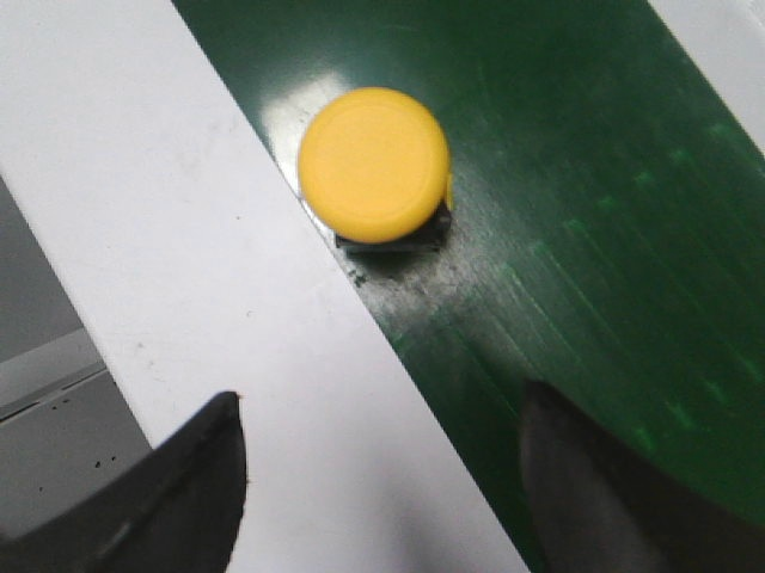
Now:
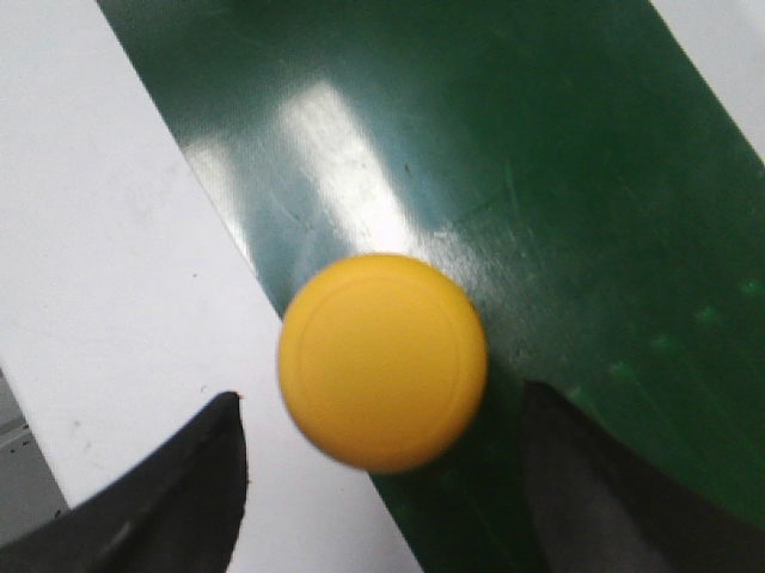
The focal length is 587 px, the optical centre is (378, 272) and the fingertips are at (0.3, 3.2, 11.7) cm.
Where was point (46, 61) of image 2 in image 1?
[103, 33]
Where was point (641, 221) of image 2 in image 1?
[588, 104]
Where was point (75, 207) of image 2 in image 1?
[132, 161]
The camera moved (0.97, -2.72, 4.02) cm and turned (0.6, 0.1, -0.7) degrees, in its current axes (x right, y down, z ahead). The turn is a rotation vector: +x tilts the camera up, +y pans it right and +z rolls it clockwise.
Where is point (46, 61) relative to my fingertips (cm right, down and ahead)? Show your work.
In image 1: (103, 33)
Lens distortion: small
With the camera's turn undone = (103, 33) rotated by (-0.6, -0.1, 0.7) degrees = (106, 37)
Disparity in x = 106 - 46 = 60 px
Pixels from centre = 106 - 378 = -272 px
Depth = (focal length × move right - pixels from centre × move ahead) / disparity = (587 × 0.97 - (-272) × 4.02) / 60 = (569.39 - (-1093.44)) / 60 = 1662.83 / 60 = 27.7 cm
Right of the camera ≈ -15.5 cm
Down from the camera ≈ -9.9 cm
Offset = (right, down, depth) - fingertips = (-15.5, -9.9, 27.7) - (0.3, 3.2, 11.7) = (-15.8, -13.1, 16.0) cm
Would the fingertips close on that exact spot? no
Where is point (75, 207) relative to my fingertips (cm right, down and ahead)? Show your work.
In image 1: (132, 161)
Lens distortion: small
With the camera's turn undone = (132, 161) rotated by (-0.6, -0.1, 0.7) degrees = (133, 164)
Disparity in x = 133 - 75 = 58 px
Pixels from centre = 133 - 378 = -245 px
Depth = (focal length × move right - pixels from centre × move ahead) / disparity = (587 × 0.97 - (-245) × 4.02) / 58 = (569.39 - (-984.9)) / 58 = 1554.29 / 58 = 26.8 cm
Right of the camera ≈ -13.7 cm
Down from the camera ≈ -3.0 cm
Offset = (right, down, depth) - fingertips = (-13.7, -3.0, 26.8) - (0.3, 3.2, 11.7) = (-14.0, -6.2, 15.1) cm
Would the fingertips close on that exact spot? no
